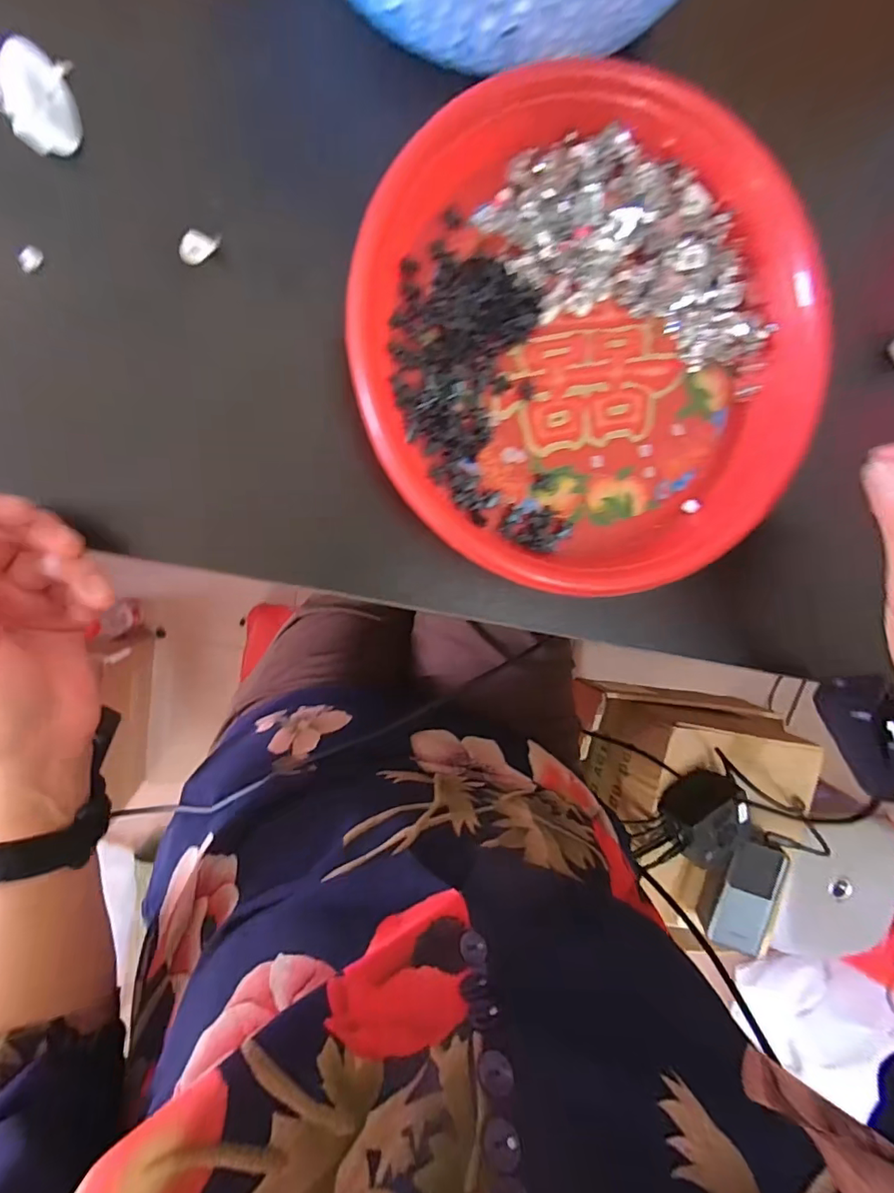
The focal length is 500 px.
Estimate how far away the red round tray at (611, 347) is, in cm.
25.5
